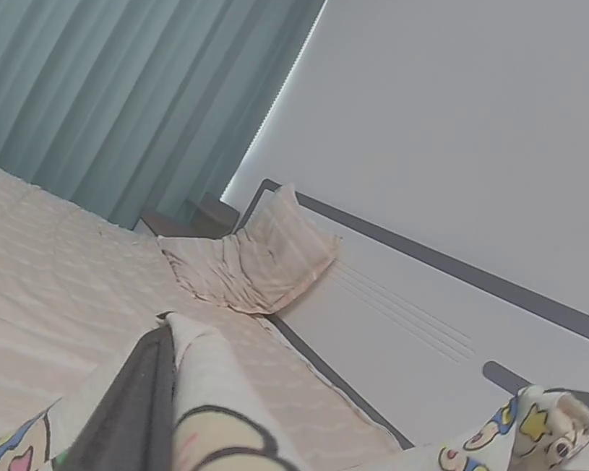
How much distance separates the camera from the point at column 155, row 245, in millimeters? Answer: 1374 mm
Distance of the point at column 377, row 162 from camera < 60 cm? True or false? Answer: False
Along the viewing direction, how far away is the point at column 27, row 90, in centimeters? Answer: 119 cm
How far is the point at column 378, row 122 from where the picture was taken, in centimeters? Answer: 136 cm
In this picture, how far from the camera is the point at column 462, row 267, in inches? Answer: 38 in
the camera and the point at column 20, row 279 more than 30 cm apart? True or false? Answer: True
